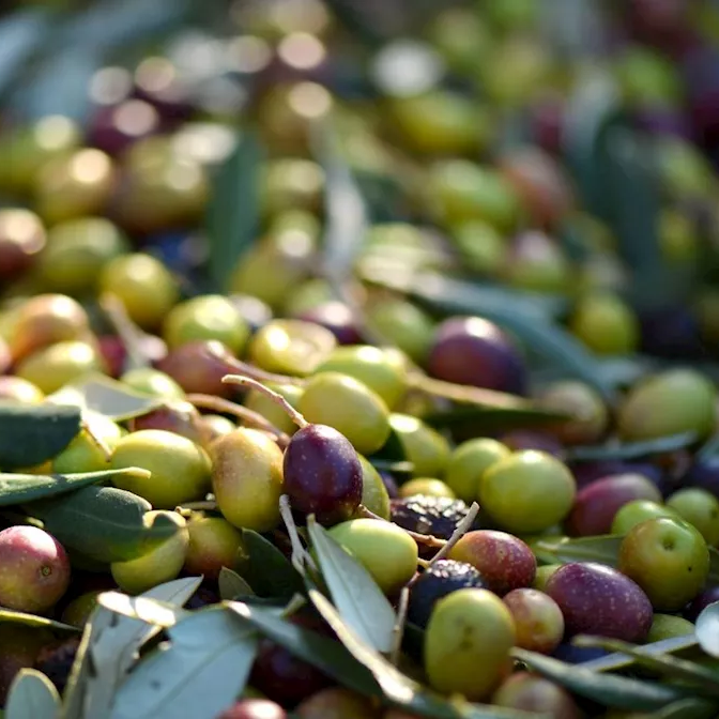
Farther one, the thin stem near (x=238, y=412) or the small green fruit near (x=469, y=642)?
The thin stem.
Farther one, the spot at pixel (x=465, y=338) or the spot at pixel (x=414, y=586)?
The spot at pixel (x=465, y=338).
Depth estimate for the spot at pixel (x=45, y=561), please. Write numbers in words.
Thirty-six centimetres.
